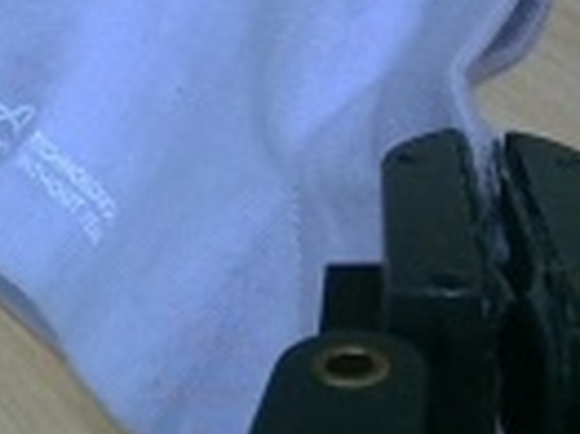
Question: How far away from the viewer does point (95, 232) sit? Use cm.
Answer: Close to 16.9 centimetres.

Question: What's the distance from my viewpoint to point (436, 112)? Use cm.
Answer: Maybe 11.5 centimetres.

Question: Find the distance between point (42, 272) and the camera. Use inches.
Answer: 6.8 inches.

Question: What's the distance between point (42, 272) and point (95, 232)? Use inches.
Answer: Looks like 0.5 inches.

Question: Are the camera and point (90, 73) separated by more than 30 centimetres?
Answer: nope

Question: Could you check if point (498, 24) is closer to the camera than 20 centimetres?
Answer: yep

